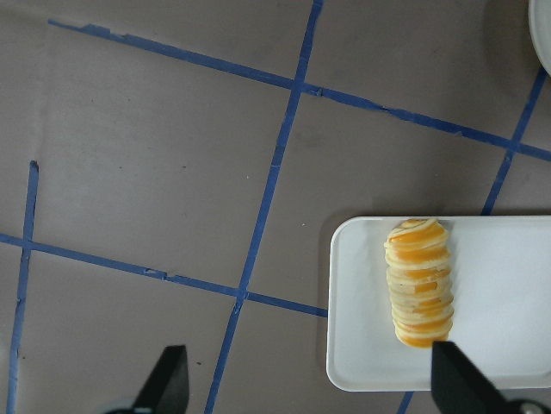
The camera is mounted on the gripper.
Question: What distance separates the spot at pixel 14,153 from the camera? Give it in centimetres. Answer in a sentence.
Answer: The depth is 41.4 cm.

Question: Going by depth from the camera, is the spot at pixel 476,355 the nearer one relative to the spot at pixel 293,93? True or false?
Answer: false

Question: how far between the spot at pixel 40,38 and the spot at pixel 14,153
Give it in centimetres. Answer in a sentence.
Answer: The distance is about 11.9 cm.

Question: Calculate the distance from the spot at pixel 497,58 to the spot at pixel 288,183. Give it in centimetres. Tell me briefly.
Answer: 24.1 cm

Question: How far is the spot at pixel 40,38 from me, looking through this camera? Give it in centimetres. Tell me briefly.
Answer: Somewhere near 38.6 cm.

